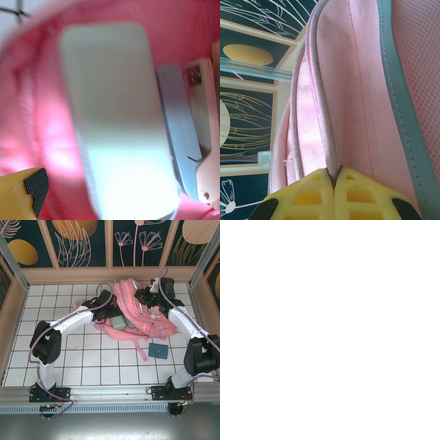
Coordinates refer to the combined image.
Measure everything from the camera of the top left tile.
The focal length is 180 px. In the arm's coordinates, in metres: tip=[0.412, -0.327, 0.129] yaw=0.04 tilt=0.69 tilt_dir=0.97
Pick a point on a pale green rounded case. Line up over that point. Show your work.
Pale green rounded case: at (115, 119)
Spot straight below the gripper: (111, 163)
Gap right in the image ≈ 0.002 m
Gap up in the image ≈ 0.031 m
Image right, in the arm's axes = (cos(yaw), sin(yaw)) = (cos(0.04), sin(0.04)) = (0.999, 0.040)
Image up, in the arm's axes = (-sin(yaw), cos(yaw)) = (-0.040, 0.999)
Move = gap right × image right + gap up × image up = 0.002 × (0.999, 0.040) + 0.031 × (-0.040, 0.999) = (0.001, 0.031) m
Target = tip + move = (0.412, -0.327) + (0.001, 0.031) = (0.413, -0.296) m
Distance to move = √(0.001² + 0.031²) = 0.031 m
Lined up already (within 0.02 m)? 0.031 ≥ 0.02, so no
